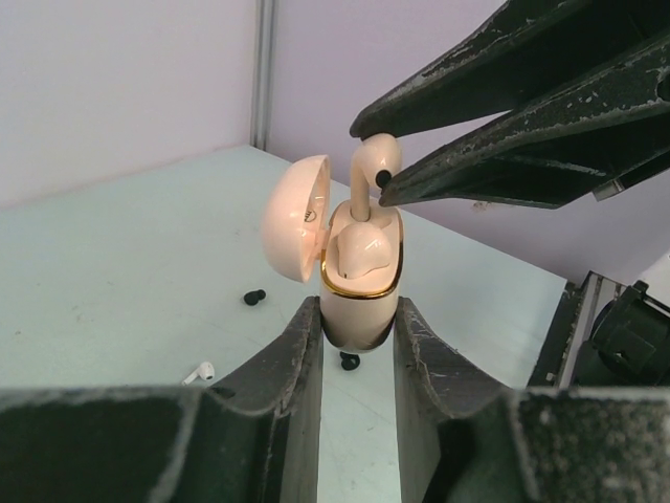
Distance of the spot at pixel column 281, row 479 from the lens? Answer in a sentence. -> The depth of the spot at pixel column 281, row 479 is 6.4 centimetres.
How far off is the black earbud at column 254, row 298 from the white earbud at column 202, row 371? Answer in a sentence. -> The vector from the white earbud at column 202, row 371 to the black earbud at column 254, row 298 has a length of 12.5 centimetres.
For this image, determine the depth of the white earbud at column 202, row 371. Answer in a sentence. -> From the lens, the white earbud at column 202, row 371 is about 45.0 centimetres away.
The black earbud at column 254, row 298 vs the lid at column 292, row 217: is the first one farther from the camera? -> Yes
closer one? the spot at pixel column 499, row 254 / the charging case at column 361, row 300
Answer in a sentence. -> The nearer to the camera, of the spot at pixel column 499, row 254 and the charging case at column 361, row 300, is the charging case at column 361, row 300.
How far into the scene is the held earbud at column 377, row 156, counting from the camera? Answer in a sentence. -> As far as I can tell, the held earbud at column 377, row 156 is 12.4 centimetres from the camera.
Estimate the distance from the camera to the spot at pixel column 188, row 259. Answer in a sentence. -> The estimated depth of the spot at pixel column 188, row 259 from the camera is 61.5 centimetres.
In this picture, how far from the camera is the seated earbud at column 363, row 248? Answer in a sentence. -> Relative to the camera, the seated earbud at column 363, row 248 sits at a depth of 11.6 centimetres.
